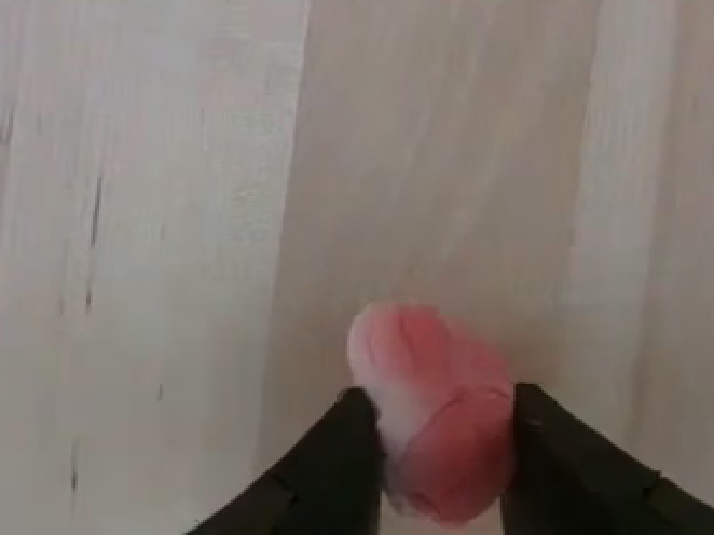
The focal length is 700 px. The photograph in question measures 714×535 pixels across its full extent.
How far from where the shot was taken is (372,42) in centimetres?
11.2

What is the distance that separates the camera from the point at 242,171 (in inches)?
4.43

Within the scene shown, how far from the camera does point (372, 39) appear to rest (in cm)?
11.2

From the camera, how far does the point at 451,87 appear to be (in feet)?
0.367

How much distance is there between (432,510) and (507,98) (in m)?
0.064

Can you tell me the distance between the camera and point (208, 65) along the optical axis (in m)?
0.113

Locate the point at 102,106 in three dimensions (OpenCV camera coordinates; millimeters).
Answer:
(-41, -26, 114)

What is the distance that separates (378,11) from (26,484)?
0.309ft

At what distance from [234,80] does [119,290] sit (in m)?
0.038

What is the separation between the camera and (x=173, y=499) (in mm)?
111

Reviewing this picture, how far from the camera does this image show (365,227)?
11.2 centimetres

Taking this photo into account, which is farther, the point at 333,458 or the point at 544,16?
the point at 544,16

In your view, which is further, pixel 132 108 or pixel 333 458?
pixel 132 108

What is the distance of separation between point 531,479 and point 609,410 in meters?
0.032

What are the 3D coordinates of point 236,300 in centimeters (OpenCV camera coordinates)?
(-1.9, 0.5, 11.2)

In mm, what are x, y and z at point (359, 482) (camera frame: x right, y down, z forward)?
(0, 23, 73)

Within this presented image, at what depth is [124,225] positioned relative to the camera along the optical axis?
11.3cm

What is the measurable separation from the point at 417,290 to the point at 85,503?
0.207 ft

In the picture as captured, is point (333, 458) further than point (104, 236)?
No

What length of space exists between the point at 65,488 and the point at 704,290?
10.7cm

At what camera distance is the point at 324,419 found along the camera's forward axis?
0.090m
